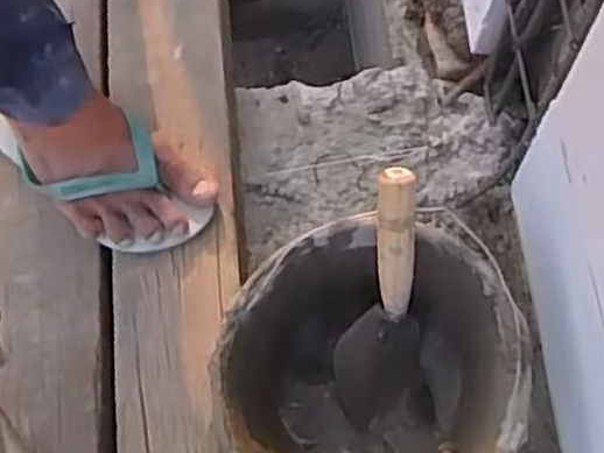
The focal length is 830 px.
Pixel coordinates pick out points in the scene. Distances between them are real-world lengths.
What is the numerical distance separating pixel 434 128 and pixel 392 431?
320mm

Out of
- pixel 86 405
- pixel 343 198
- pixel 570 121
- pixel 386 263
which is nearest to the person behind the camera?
pixel 570 121

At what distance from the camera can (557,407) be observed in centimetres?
73.9

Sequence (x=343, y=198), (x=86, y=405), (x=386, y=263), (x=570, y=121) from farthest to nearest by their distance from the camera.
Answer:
(x=343, y=198) > (x=86, y=405) > (x=386, y=263) > (x=570, y=121)

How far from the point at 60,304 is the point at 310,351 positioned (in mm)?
233

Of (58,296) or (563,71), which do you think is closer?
(563,71)

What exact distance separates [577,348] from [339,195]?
0.315 meters

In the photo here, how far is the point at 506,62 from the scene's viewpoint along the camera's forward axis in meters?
0.798

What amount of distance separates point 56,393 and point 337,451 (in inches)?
9.85

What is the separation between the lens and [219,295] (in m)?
0.767

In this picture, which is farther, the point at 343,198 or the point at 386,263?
the point at 343,198

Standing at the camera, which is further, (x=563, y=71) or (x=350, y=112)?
(x=350, y=112)

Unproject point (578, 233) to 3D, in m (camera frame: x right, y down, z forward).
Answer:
(0.208, 0.005, 0.610)

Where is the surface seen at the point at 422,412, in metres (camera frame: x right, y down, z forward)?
(0.112, 0.173, 0.770)

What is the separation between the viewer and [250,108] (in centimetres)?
91.1

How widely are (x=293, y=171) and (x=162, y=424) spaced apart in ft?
0.971

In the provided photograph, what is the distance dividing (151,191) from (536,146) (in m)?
0.346

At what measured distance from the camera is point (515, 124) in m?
0.864

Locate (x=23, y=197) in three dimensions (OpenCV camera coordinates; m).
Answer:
(-0.262, -0.028, 0.808)

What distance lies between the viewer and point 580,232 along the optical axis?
0.607 metres

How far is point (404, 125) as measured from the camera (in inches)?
34.96

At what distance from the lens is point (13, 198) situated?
0.808 meters

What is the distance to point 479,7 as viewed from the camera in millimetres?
809
